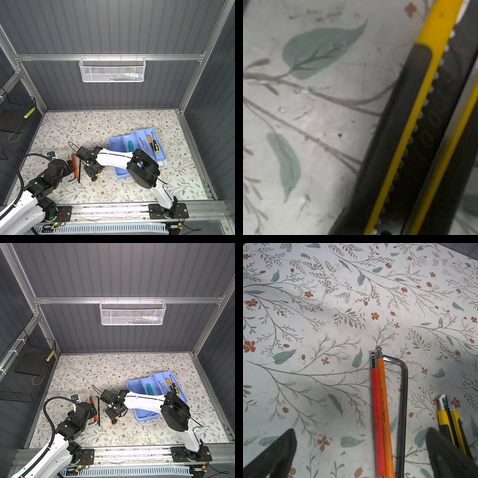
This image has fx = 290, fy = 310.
[request] Distance of the point at (x=264, y=131) from the lens?
[reply] roughly 11.4 cm
[request] Which is at less depth: the point at (x=322, y=154) or the point at (x=472, y=125)?
[reply] the point at (x=472, y=125)
[request] Where along the depth axis is the point at (x=330, y=25), counting from the camera?
[reply] roughly 9.8 cm
